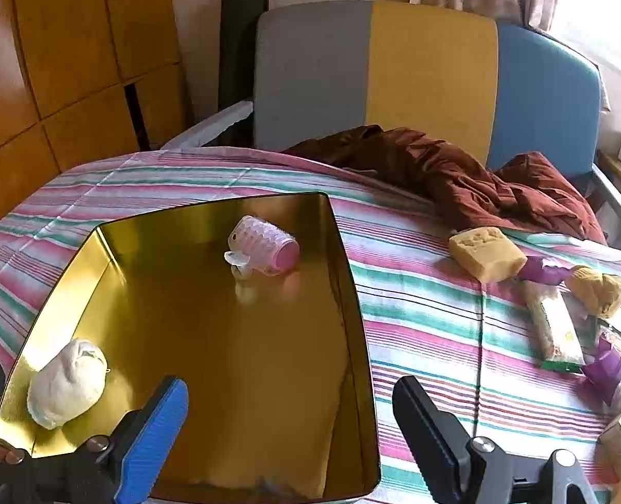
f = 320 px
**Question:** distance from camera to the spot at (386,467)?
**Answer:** It's about 166 millimetres away.

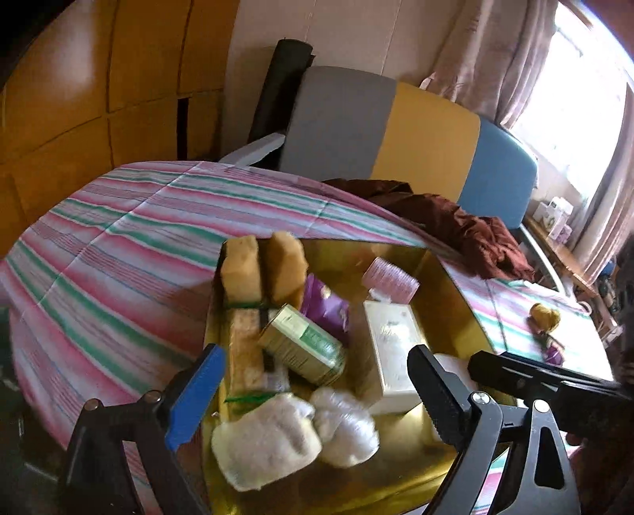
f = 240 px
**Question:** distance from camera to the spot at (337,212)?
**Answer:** It's about 441 millimetres away.

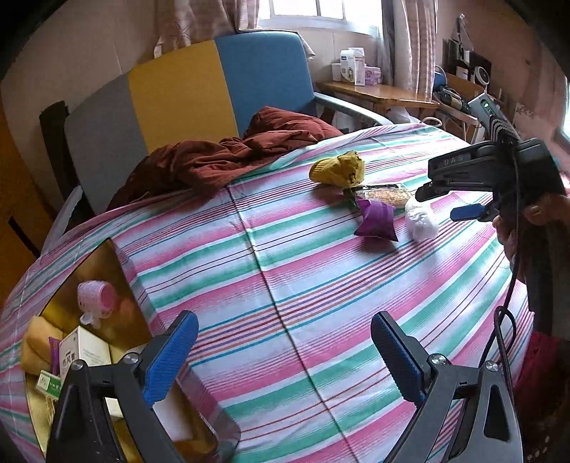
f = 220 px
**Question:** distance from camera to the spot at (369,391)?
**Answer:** It's about 143 millimetres away.

